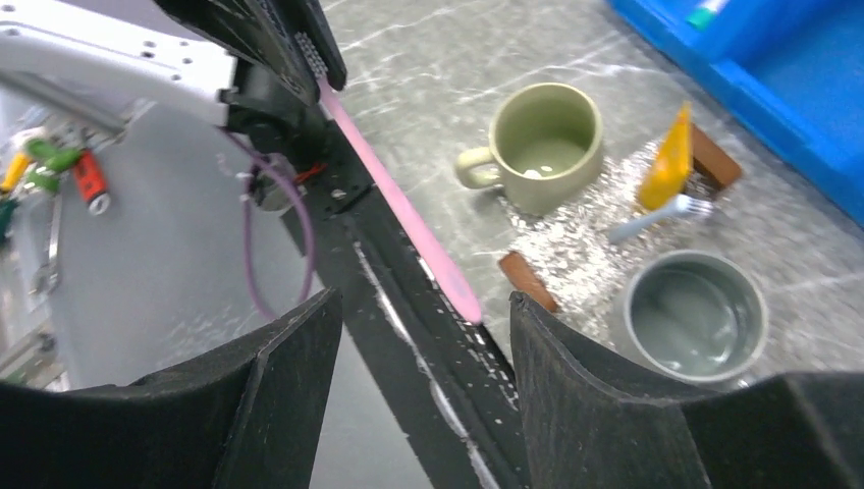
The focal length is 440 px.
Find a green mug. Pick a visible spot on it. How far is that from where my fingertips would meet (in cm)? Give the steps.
Where the fingertips would meet: pixel (422, 298), depth ~ 14.9 cm
Green mug: pixel (544, 150), depth ~ 45.3 cm
Ahead = object depth - fingertip depth = 45.3 - 14.9 = 30.4 cm
Right of the fingertips ~ 11.3 cm
Down from the fingertips ~ -11.3 cm
Distance = sqrt(ahead**2 + right**2 + down**2) = sqrt(30.4**2 + 11.3**2 + (-11.3)**2) = 34.3 cm
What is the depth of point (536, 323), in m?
0.108
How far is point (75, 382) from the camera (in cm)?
58.0
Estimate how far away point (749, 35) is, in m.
0.366
